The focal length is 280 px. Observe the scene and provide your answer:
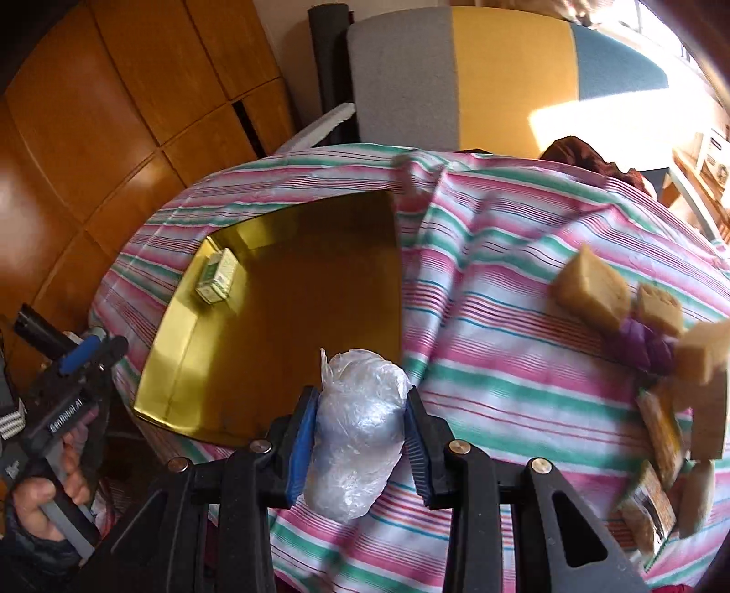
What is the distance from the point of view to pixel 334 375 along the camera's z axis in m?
0.113

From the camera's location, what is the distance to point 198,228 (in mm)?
495

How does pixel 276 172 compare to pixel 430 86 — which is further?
pixel 430 86

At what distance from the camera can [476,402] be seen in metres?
0.200

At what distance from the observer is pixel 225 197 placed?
539 mm

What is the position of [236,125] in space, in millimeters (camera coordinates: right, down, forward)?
(-520, -823, 902)

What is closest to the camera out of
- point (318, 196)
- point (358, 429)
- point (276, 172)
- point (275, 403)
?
point (358, 429)

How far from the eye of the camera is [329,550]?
167 mm

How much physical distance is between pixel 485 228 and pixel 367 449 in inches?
11.60

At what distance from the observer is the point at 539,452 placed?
167 millimetres

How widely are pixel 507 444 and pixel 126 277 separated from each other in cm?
78.1

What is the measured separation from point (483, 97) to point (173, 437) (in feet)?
3.450

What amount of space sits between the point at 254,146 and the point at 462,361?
4.213 ft

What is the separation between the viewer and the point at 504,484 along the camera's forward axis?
0.203 ft

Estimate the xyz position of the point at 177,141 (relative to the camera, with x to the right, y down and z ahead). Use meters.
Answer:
(-0.660, -0.645, 0.707)

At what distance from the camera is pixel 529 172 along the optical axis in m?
0.302

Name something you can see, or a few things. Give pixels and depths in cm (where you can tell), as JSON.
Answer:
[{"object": "purple wrapper", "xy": [646, 343]}, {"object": "striped cloth", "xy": [501, 319], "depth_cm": 23.5}, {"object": "gold tin", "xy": [282, 319], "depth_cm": 30.0}]

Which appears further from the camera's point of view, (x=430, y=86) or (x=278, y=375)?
(x=430, y=86)
